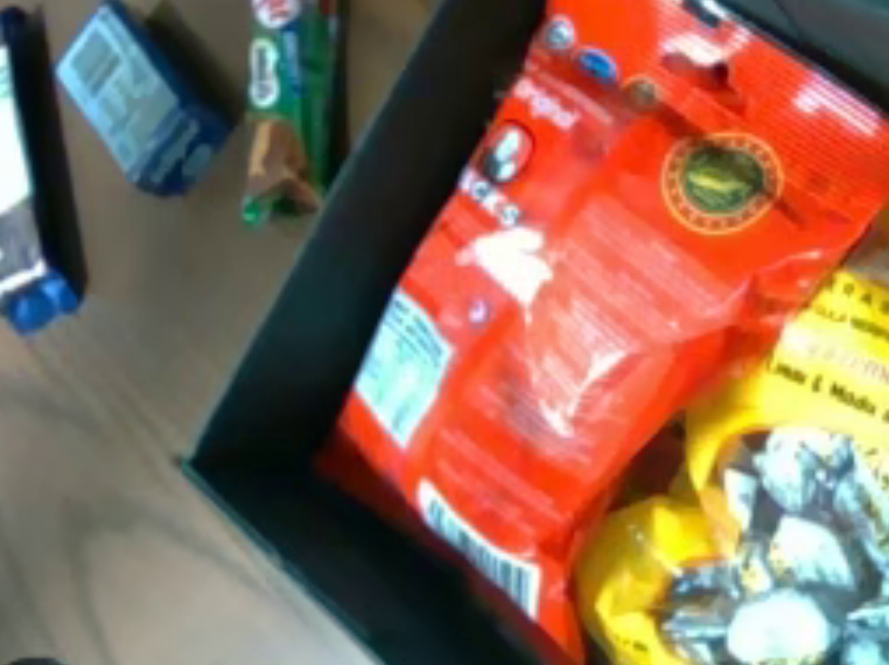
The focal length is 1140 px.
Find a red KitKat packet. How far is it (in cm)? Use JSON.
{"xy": [680, 176], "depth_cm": 27.2}
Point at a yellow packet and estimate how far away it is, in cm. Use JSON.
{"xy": [806, 593], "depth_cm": 25.5}
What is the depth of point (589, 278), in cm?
27.4
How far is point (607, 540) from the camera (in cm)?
28.0
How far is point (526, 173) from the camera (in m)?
0.290
